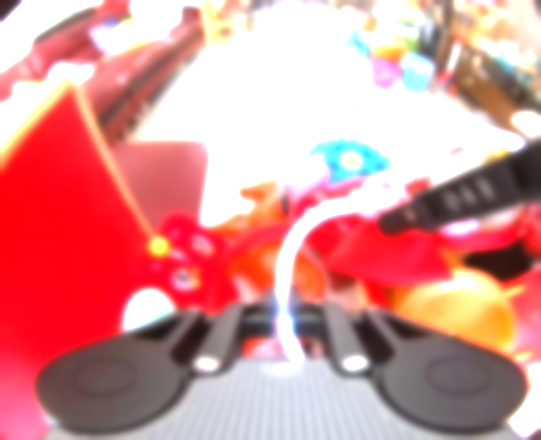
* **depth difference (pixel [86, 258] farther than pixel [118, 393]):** 0.3 feet
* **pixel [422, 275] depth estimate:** 0.5 feet
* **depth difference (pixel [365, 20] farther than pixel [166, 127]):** 2.2 feet
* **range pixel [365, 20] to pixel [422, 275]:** 9.7 feet
